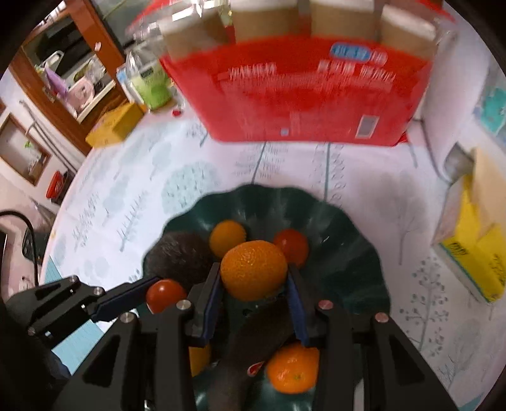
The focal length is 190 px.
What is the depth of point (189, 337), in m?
0.064
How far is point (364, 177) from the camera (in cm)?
19.6
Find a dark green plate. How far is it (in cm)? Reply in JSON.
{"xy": [343, 267], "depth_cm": 15.1}
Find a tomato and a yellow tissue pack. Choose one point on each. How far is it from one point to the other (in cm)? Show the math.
Tomato: pixel (288, 240), depth ≈ 15.5 cm
Yellow tissue pack: pixel (114, 126), depth ≈ 31.4 cm
Offset across the image ≈ 40.5 cm
Depth offset = 31.4 - 15.5 = 15.9 cm
Distance = √(offset across the image² + depth offset²) = √(40.5² + 15.9²) = 43.5 cm
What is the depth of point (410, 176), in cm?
18.2
